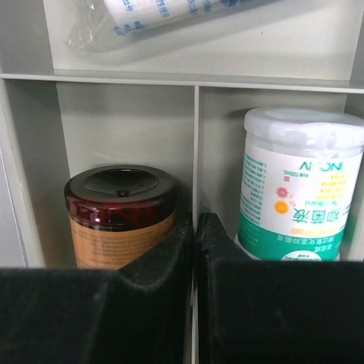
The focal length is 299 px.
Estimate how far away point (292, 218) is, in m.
0.113
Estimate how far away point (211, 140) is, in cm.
13.8
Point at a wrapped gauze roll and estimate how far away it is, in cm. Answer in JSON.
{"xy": [168, 11], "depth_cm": 11.0}
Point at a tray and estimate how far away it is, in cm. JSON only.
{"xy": [123, 121], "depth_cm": 13.3}
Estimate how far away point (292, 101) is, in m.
0.132
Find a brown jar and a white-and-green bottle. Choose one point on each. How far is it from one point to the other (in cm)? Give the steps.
Brown jar: pixel (120, 208), depth ≈ 11.0 cm
White-and-green bottle: pixel (301, 182), depth ≈ 10.7 cm
Difference across the image ≈ 6.6 cm
Depth difference = 11.0 - 10.7 = 0.3 cm
Distance = √(difference across the image² + depth difference²) = √(6.6² + 0.3²) = 6.6 cm
